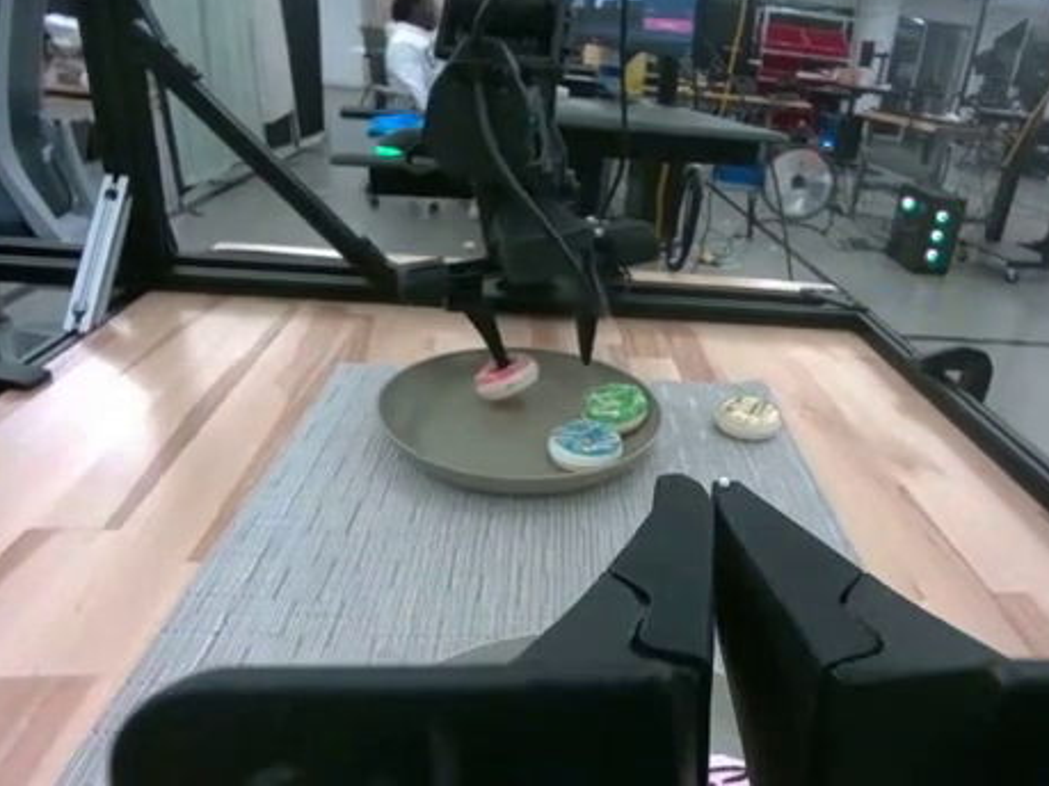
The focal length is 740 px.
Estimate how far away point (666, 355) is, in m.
0.700
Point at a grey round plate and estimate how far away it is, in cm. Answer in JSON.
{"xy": [476, 442], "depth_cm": 50.9}
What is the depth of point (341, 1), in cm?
434.4
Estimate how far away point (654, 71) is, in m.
1.569
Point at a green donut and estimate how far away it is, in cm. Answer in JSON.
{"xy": [618, 405], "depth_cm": 53.9}
